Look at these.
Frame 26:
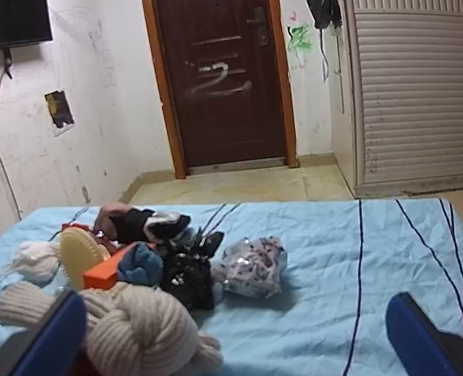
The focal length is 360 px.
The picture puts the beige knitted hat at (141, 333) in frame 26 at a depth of seventeen centimetres.
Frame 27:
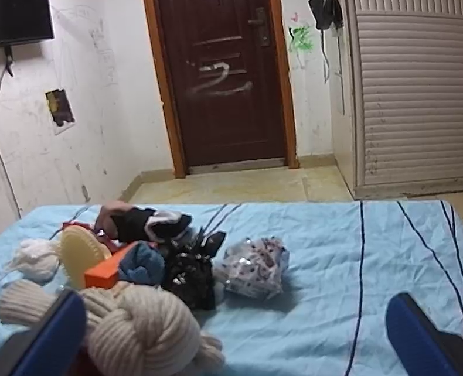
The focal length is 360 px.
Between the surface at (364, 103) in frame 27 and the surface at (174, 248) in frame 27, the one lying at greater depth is the surface at (364, 103) in frame 27.
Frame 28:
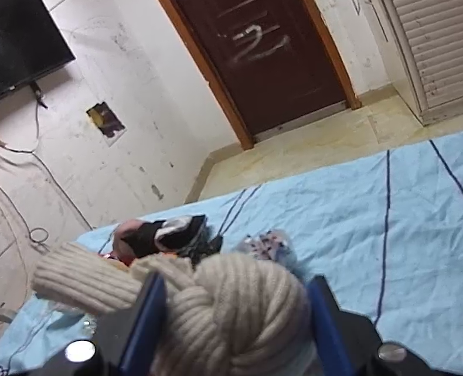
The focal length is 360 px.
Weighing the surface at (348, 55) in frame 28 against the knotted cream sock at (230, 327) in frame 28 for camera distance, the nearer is the knotted cream sock at (230, 327) in frame 28.
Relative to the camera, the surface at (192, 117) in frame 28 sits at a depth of two hundred sixty-three centimetres.
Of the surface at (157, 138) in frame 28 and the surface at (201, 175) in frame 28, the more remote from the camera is the surface at (201, 175) in frame 28.
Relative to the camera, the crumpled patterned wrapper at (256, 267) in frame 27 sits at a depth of twenty-eight centimetres.
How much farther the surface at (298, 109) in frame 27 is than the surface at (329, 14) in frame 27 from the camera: eighty-three centimetres.
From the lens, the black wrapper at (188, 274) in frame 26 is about twenty-seven centimetres away.
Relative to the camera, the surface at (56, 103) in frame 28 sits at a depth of one hundred fifty centimetres.
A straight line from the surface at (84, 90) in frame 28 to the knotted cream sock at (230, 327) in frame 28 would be one hundred eighty-six centimetres long.
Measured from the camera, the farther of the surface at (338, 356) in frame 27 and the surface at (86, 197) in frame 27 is the surface at (86, 197) in frame 27.
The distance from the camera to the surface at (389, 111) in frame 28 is two hundred eight centimetres.
